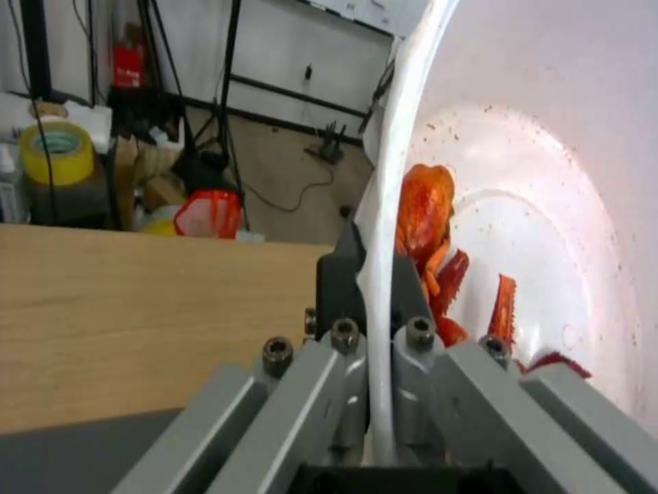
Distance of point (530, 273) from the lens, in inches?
Estimated at 8.4 in.
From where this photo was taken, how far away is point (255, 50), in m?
It's 2.520 m away.
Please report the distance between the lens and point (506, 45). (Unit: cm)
Its depth is about 17.8 cm.
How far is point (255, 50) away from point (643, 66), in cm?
Close to 266.4 cm.
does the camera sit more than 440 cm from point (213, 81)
no
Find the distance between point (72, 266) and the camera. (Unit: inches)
Approximately 18.2 in.
